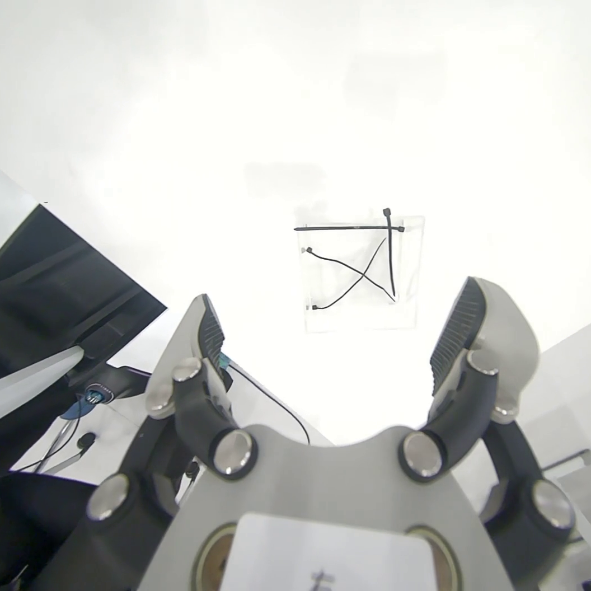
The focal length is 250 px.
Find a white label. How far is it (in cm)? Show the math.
Pixel: (273, 553)
Opposite edges: (230, 552), (431, 552)
Apparent size = 431 - 230 = 201 px
True size ≈ 3.5 cm
Depth = focal length · true size / apparent size = 250 · 3.5 / 201 = 4.4 cm
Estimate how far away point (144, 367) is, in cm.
63.4
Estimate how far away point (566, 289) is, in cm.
24.0
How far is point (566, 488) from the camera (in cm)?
129.5
